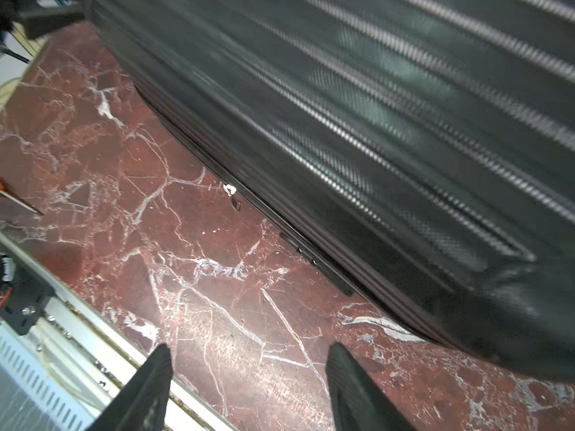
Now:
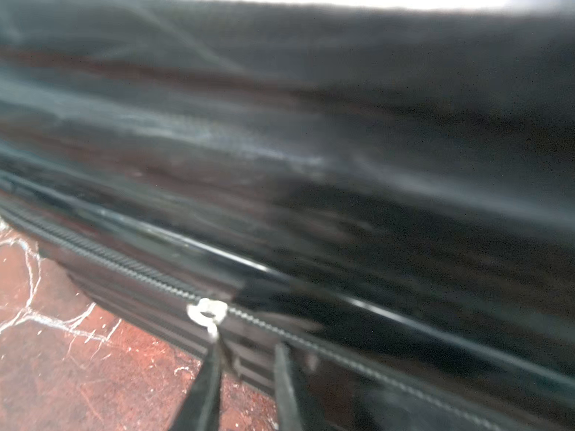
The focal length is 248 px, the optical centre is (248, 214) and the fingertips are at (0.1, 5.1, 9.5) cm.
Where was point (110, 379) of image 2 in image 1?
[227, 205]
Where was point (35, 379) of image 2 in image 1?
[192, 208]
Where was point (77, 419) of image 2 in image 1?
[220, 221]
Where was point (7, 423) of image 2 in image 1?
[190, 225]
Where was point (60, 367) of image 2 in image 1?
[202, 202]
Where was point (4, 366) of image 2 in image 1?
[175, 204]
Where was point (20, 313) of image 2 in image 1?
[166, 179]
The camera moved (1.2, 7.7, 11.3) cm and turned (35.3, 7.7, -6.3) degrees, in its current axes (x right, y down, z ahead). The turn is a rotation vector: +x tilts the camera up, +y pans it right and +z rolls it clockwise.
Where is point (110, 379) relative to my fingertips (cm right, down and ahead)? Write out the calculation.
In image 1: (227, 205)
Lens distortion: small
Corrected for the turn = (227, 205) rotated by (-35.3, -7.7, 6.3) degrees = (176, 373)
Disparity in x = 176 − 110 = 66 px
Pixels from centre = 176 − 248 = -72 px
Depth = (focal length × move right − pixels from centre × move ahead) / disparity = (248 × 1.2 − (-72) × 11.3) / 66 = (297.6 − (-813.6)) / 66 = 1111.2 / 66 = 16.8 cm
Right of the camera ≈ -9.4 cm
Down from the camera ≈ 10.5 cm
Offset = (right, down, depth) − fingertips = (-9.4, 10.5, 16.8) − (0.1, 5.1, 9.5) = (-9.5, 5.4, 7.3) cm
If I closed now, would that point be between the fingertips? no
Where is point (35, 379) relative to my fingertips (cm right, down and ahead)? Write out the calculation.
In image 1: (192, 208)
Lens distortion: small
Corrected for the turn = (192, 208) rotated by (-35.3, -7.7, 6.3) degrees = (131, 374)
Disparity in x = 131 − 35 = 96 px
Pixels from centre = 131 − 248 = -117 px
Depth = (focal length × move right − pixels from centre × move ahead) / disparity = (248 × 1.2 − (-117) × 11.3) / 96 = (297.6 − (-1322.1)) / 96 = 1619.7 / 96 = 16.9 cm
Right of the camera ≈ -14.5 cm
Down from the camera ≈ 10.5 cm
Offset = (right, down, depth) − fingertips = (-14.5, 10.5, 16.9) − (0.1, 5.1, 9.5) = (-14.6, 5.4, 7.4) cm
If I closed now, would that point be between the fingertips? no
